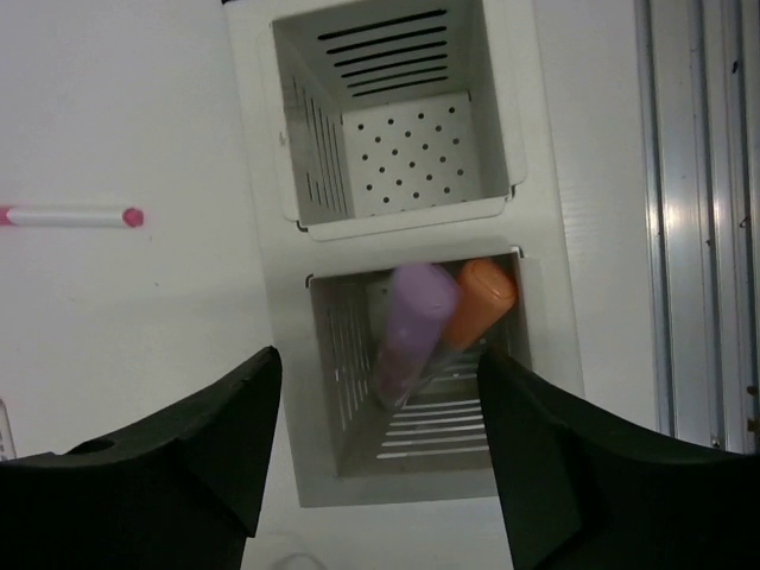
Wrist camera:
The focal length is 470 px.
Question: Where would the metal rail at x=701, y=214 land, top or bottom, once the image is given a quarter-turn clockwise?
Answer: bottom

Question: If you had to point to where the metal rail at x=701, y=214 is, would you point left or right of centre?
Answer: right

